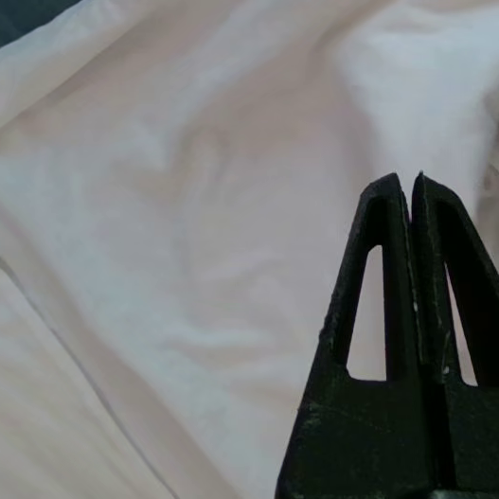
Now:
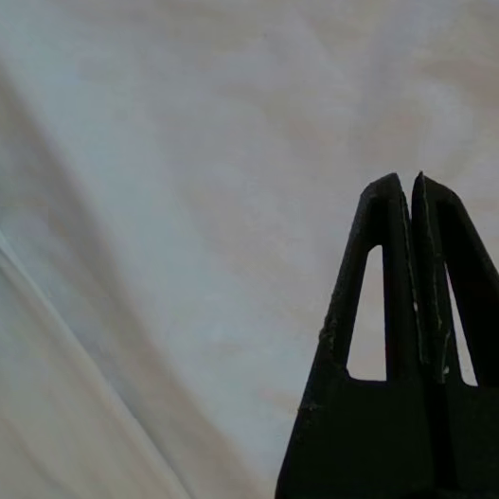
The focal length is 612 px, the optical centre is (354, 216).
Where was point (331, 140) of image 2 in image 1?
[159, 173]
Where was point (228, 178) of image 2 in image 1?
[111, 211]
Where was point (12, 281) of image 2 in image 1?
[0, 318]
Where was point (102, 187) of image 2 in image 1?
[44, 239]
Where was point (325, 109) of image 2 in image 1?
[152, 157]
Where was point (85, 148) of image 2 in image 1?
[32, 218]
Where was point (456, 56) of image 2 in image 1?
[205, 110]
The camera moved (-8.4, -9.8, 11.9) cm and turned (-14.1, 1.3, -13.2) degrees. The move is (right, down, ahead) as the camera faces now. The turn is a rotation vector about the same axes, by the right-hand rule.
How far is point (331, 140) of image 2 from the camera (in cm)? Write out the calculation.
Same point in image 1: (159, 173)
Lens distortion: small
Corrected for the turn = (159, 173) rotated by (14.1, -1.3, 13.2) degrees = (166, -33)
Parallax in y = -33 - 140 = -173 px
Pixels from centre = -33 - 216 = -249 px
Depth = (focal length × move down - pixels from centre × move ahead) / parallax = (612 × (-9.8) - (-249) × 11.9) / (-173) = (-5997.6 - (-2963.1)) / (-173) = -3034.5 / (-173) = 17.5 cm
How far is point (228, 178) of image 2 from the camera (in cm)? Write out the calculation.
Same point in image 1: (111, 211)
Lens distortion: small
Corrected for the turn = (111, 211) rotated by (14.1, -1.3, 13.2) degrees = (109, -4)
Parallax in y = -4 - 178 = -182 px
Pixels from centre = -4 - 216 = -220 px
Depth = (focal length × move down - pixels from centre × move ahead) / parallax = (612 × (-9.8) - (-220) × 11.9) / (-182) = (-5997.6 - (-2618)) / (-182) = -3379.6 / (-182) = 18.6 cm
